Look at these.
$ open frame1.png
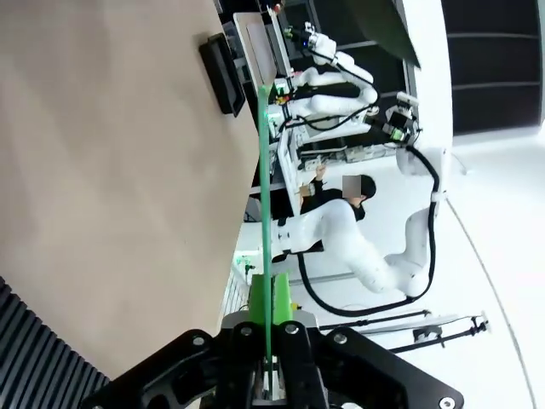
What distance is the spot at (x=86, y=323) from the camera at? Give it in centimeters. approx. 22.0 cm
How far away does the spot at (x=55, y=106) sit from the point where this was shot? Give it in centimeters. approx. 21.9 cm
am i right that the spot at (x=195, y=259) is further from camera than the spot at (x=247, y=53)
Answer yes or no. no
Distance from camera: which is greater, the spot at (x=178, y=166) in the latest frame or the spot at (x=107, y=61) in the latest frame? the spot at (x=178, y=166) in the latest frame
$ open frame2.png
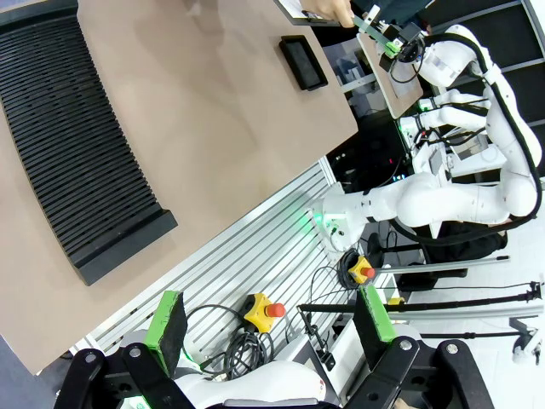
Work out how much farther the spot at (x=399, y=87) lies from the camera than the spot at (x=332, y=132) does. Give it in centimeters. approx. 105.6 cm
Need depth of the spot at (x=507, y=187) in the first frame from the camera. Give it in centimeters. approx. 350.7 cm
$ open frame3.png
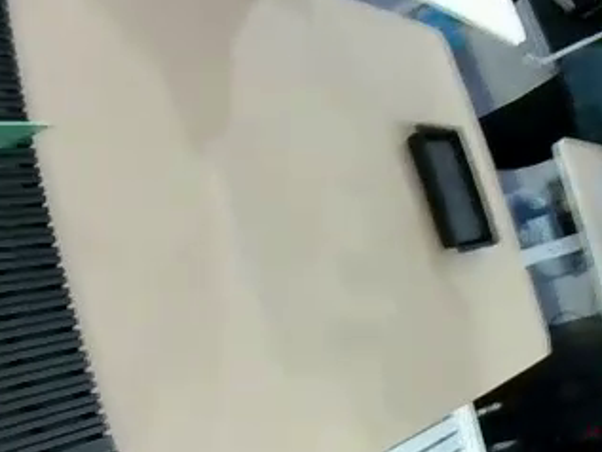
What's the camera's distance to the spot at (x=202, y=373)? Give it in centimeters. approx. 57.1 cm
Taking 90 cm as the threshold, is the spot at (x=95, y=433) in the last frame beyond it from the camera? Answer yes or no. no
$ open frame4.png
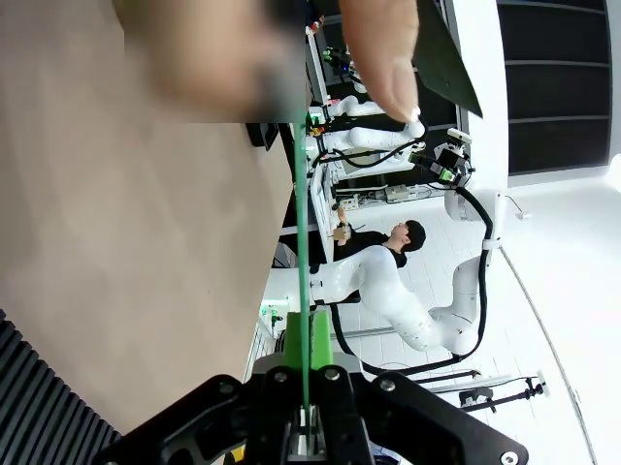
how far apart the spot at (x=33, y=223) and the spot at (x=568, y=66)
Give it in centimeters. approx. 562.5 cm
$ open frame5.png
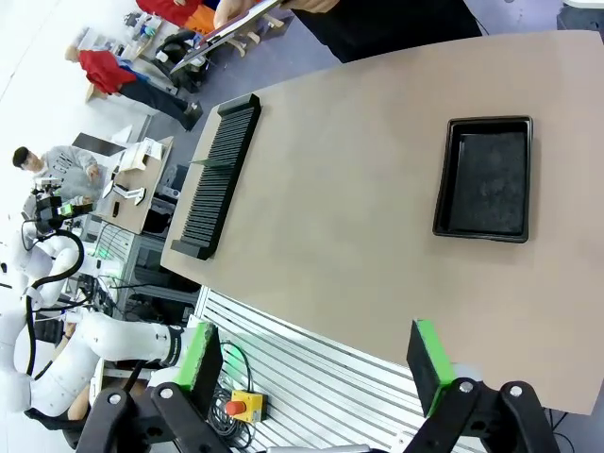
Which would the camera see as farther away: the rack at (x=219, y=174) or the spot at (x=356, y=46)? the rack at (x=219, y=174)
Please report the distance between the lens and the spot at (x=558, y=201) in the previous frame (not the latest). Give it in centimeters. approx. 417.4 cm
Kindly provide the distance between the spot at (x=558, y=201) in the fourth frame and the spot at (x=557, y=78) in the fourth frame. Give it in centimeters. approx. 178.6 cm
